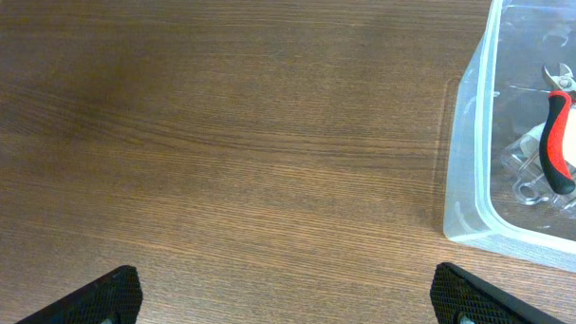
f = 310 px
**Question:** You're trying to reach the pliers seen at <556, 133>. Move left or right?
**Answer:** Right, no doubt.

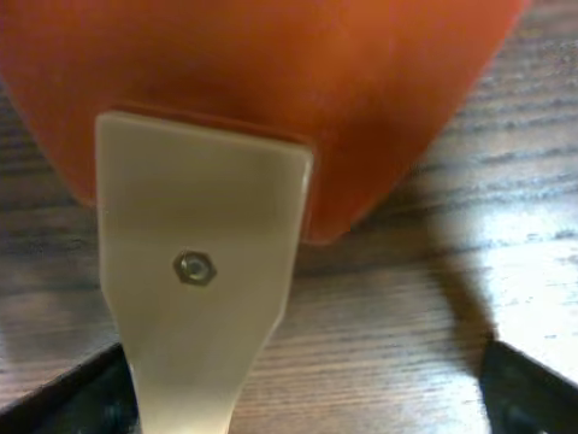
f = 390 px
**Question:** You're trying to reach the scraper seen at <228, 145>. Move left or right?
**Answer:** Left, no doubt.

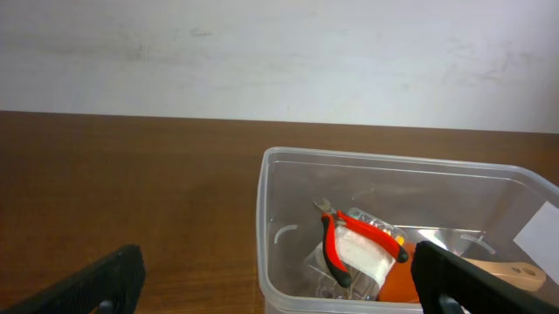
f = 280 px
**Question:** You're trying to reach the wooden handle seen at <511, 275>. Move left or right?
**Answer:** Right, no doubt.

